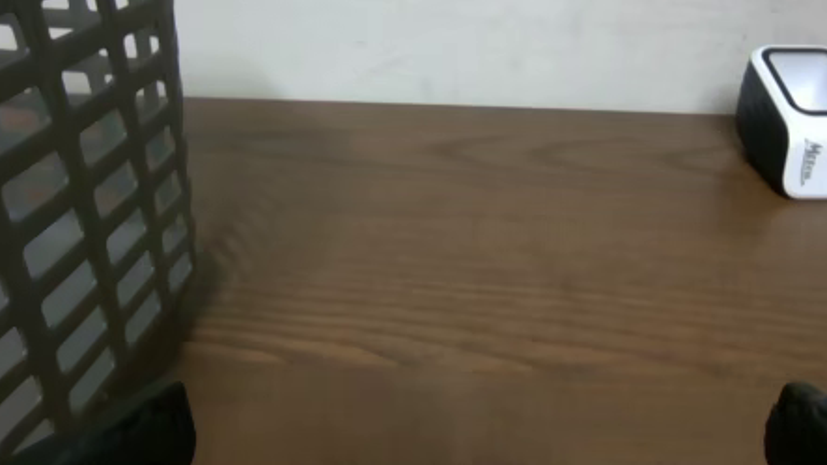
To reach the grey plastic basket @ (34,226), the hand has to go left.
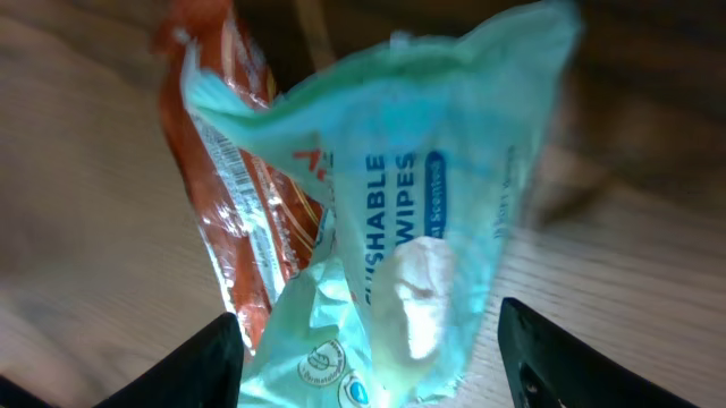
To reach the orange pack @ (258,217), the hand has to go left.
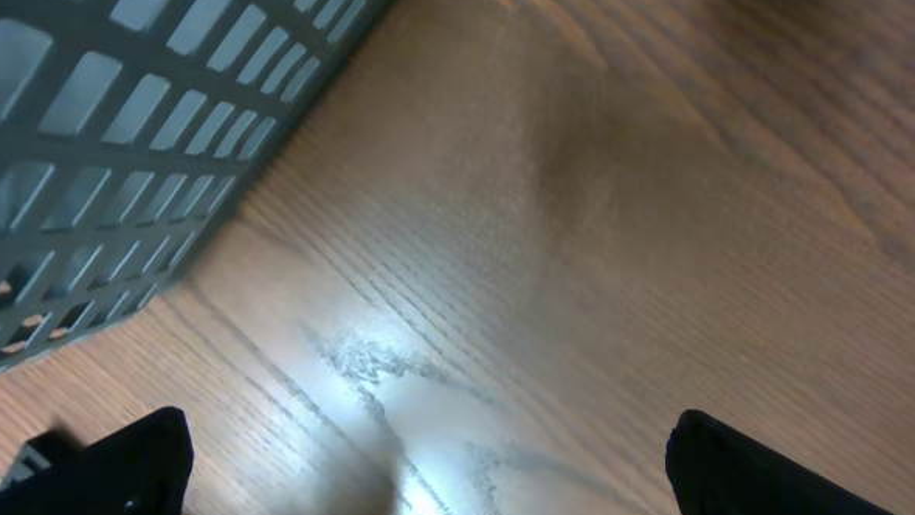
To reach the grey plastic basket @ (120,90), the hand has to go left.
